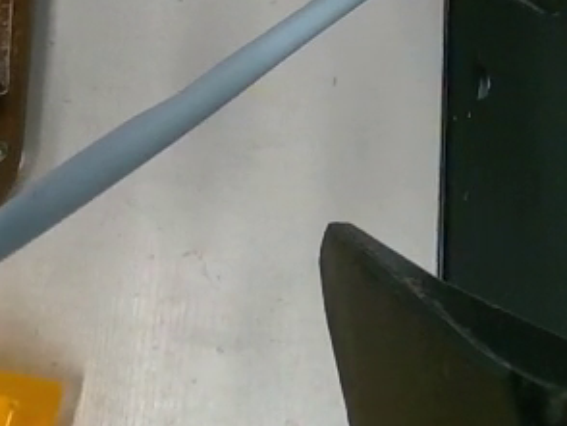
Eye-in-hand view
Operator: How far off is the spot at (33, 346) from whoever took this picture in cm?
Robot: 40.2 cm
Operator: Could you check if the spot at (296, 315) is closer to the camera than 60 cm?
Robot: yes
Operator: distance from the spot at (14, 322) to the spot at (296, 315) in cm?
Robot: 15.2 cm
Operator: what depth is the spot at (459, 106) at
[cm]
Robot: 42.3 cm
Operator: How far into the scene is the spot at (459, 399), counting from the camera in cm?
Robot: 8.8 cm
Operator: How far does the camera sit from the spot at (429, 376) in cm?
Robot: 9.7 cm
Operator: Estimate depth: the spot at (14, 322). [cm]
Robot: 40.3 cm
